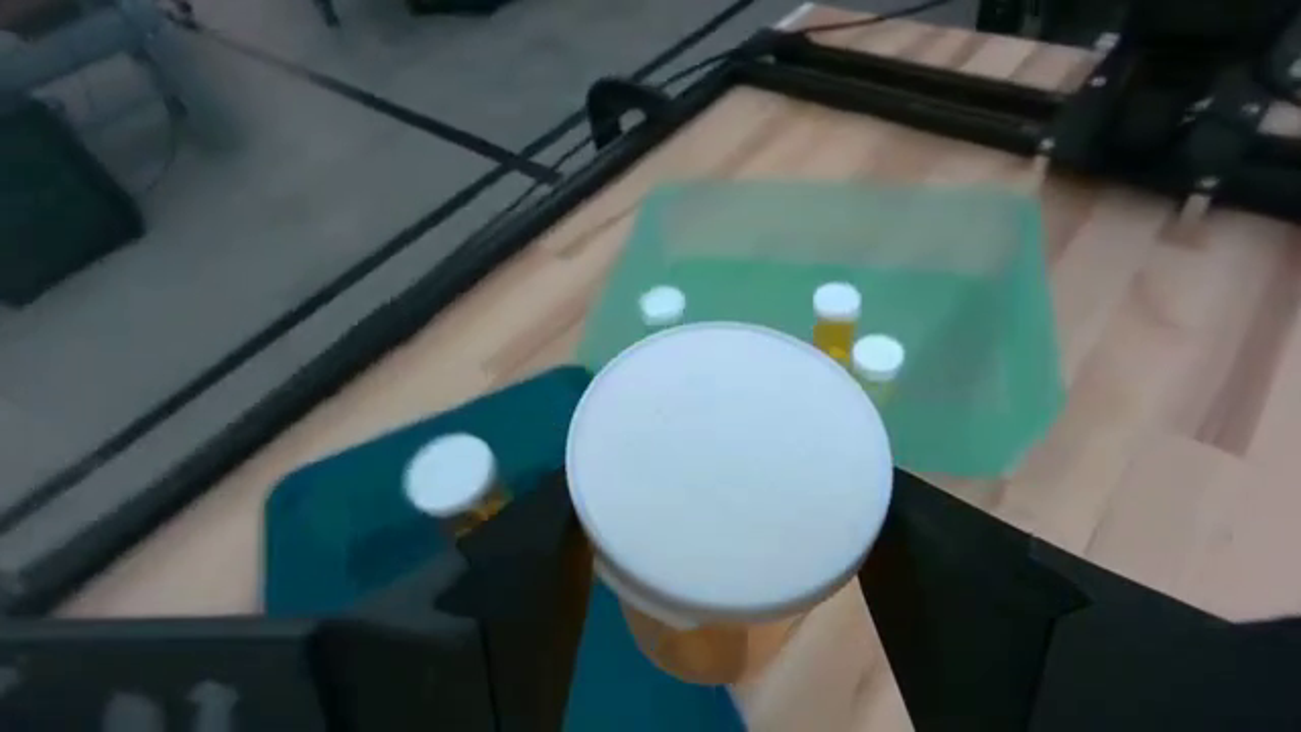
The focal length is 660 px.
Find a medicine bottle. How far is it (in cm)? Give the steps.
Pixel: (726, 489)
Endpoints: (569, 497), (892, 479)
Size in the image = √((892 − 569)² + (497 − 479)²) = 324 px
Real size ≈ 4.3 cm
Depth = focal length × real size ÷ size in the image = 660 × 4.3 ÷ 324 = 8.8 cm
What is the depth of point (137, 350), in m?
1.958
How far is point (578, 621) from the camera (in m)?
0.091
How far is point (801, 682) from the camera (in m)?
0.317
